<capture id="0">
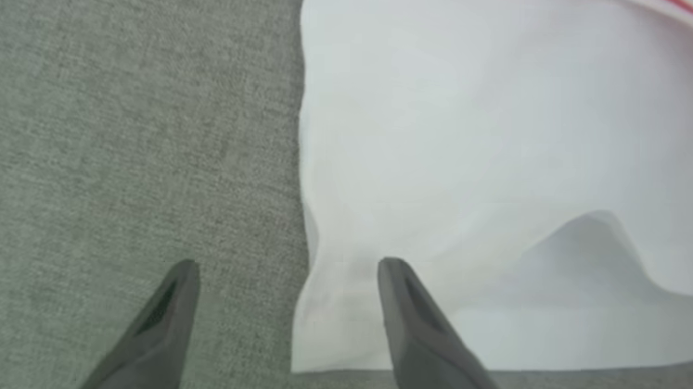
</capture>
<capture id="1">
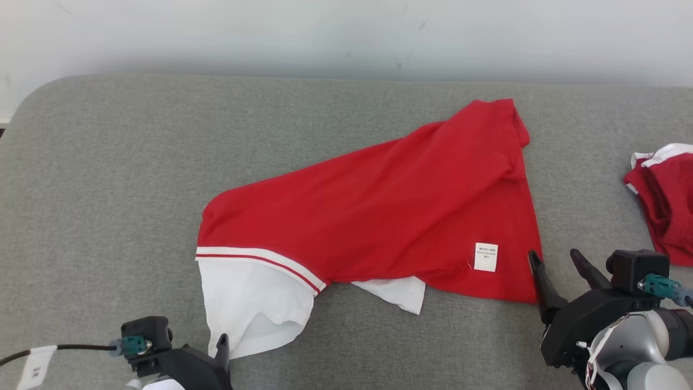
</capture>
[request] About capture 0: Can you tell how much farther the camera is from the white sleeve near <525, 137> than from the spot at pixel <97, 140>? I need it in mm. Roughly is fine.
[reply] 29
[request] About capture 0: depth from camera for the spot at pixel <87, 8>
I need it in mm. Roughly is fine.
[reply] 114
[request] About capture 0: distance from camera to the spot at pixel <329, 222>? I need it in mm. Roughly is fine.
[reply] 118
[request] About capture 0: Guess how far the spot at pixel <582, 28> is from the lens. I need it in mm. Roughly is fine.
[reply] 140
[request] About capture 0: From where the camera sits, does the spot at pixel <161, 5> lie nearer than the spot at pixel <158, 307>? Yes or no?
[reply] no
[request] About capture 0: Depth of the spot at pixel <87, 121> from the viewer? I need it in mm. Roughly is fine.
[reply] 108
